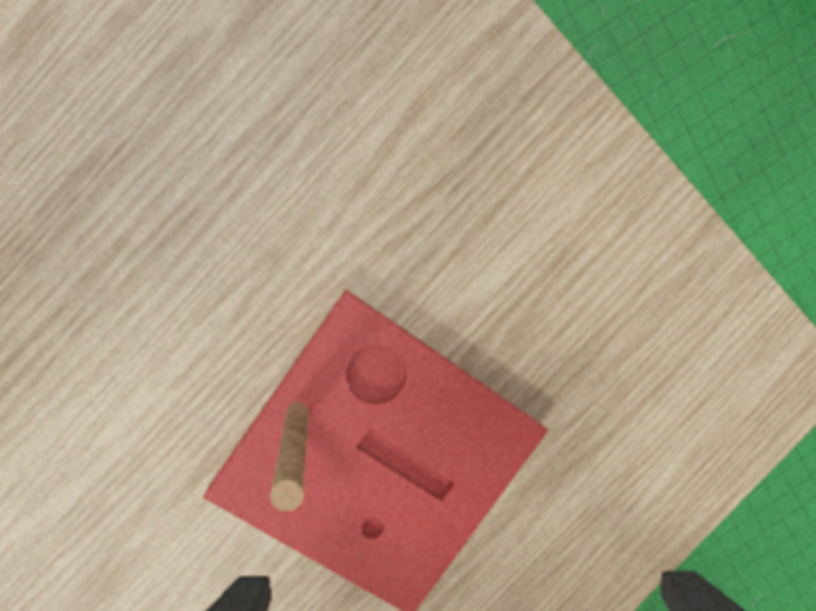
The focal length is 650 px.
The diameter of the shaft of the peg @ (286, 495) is 7 mm.
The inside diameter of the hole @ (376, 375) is 20 mm.
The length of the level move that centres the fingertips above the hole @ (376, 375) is 24 mm.
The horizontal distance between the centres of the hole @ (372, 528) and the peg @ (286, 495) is 49 mm.
